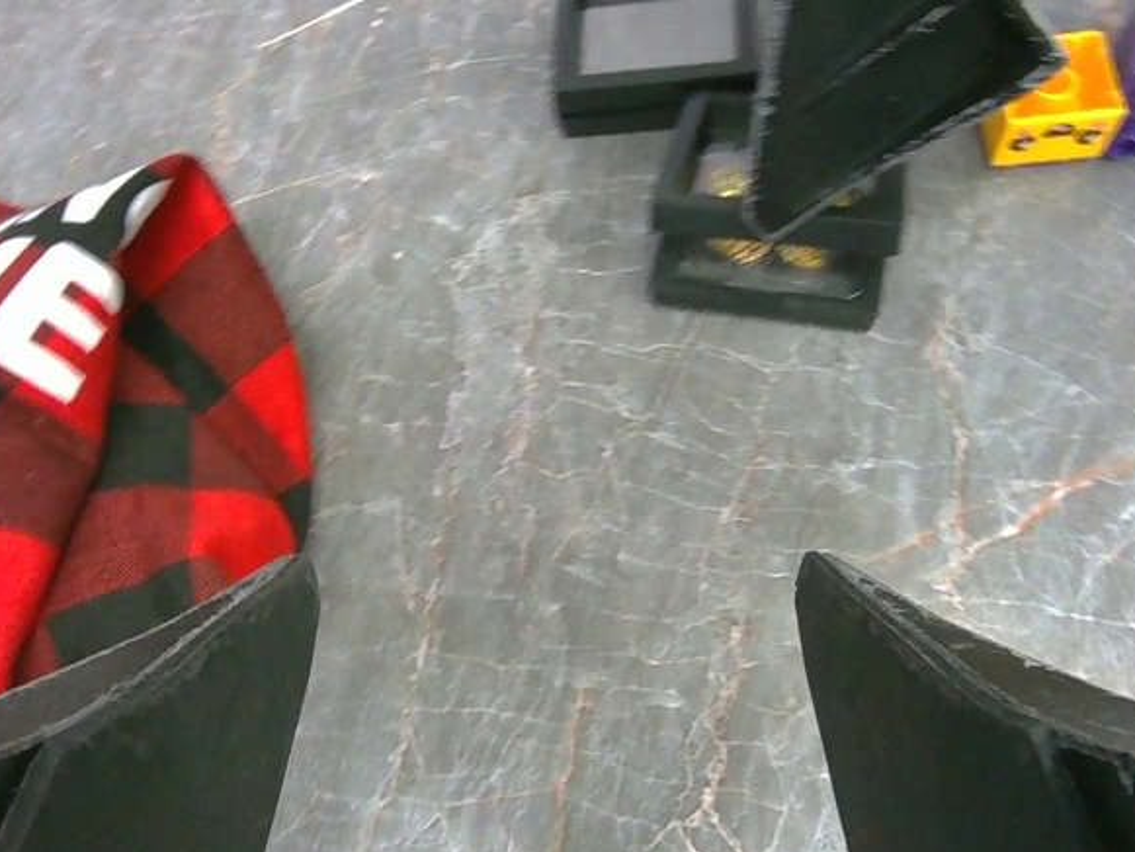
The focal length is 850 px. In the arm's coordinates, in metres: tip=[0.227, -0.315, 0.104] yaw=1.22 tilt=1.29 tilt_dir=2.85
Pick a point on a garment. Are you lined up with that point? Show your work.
Garment: pixel (22, 469)
Where the gripper would land, going straight down: (624, 668)
Error right in the picture ≈ -0.138 m
Error up in the picture ≈ 0.041 m
Picture right, in the arm's axes = (cos(yaw), sin(yaw)) = (cos(1.22), sin(1.22)) = (0.344, 0.939)
Picture up, in the arm's axes = (-sin(yaw), cos(yaw)) = (-0.939, 0.344)
Move = error right × picture right + error up × picture up = -0.138 × (0.344, 0.939) + 0.041 × (-0.939, 0.344) = (-0.086, -0.115) m
Goal = tip + move = (0.227, -0.315) + (-0.086, -0.115) = (0.141, -0.430) m
Length of the move = √((-0.086)² + (-0.115)²) = 0.144 m
Lined up (within 0.02 m)? 0.144 ≥ 0.02, so no
